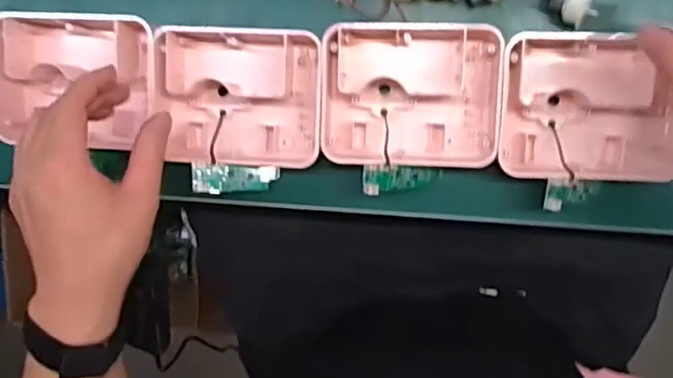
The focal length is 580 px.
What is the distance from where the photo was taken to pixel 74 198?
1.137ft

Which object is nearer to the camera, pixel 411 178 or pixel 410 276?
pixel 411 178

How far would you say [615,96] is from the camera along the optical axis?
0.436 m

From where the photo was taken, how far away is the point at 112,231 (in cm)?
35.9

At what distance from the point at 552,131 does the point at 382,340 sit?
0.272 m

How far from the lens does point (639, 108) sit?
426mm

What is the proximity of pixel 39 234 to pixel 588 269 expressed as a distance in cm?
45.3

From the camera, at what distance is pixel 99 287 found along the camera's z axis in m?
0.357

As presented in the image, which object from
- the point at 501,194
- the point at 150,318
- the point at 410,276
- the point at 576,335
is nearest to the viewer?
the point at 150,318

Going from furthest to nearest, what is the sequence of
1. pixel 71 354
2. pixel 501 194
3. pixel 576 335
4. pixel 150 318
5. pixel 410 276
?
1. pixel 410 276
2. pixel 576 335
3. pixel 501 194
4. pixel 150 318
5. pixel 71 354

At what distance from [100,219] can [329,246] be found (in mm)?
267

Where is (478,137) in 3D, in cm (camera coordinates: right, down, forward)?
(10.9, -4.0, 44.6)

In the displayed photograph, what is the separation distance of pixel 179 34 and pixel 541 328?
42.0cm

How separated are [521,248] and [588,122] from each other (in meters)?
0.165

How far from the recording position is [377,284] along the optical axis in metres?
0.588

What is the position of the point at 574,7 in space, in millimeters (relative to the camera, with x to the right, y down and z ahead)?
(166, -127, 404)

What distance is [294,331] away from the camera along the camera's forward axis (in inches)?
22.40

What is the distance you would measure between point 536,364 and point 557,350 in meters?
0.024

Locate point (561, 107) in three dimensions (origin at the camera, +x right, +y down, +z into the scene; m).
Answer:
(0.169, -0.061, 0.434)

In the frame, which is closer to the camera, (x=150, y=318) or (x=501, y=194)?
(x=150, y=318)

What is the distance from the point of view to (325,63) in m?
0.418

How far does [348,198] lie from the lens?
47.2 centimetres
